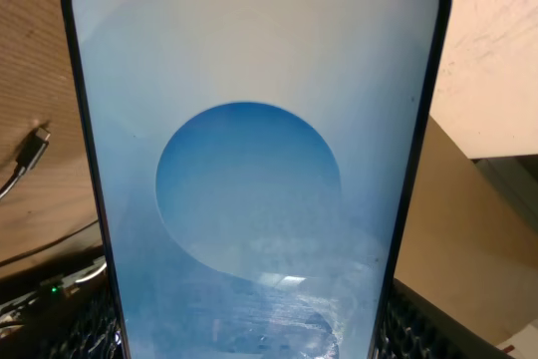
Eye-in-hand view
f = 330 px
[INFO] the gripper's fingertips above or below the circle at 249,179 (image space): below
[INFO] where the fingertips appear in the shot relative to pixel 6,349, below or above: above
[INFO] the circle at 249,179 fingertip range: 39 millimeters
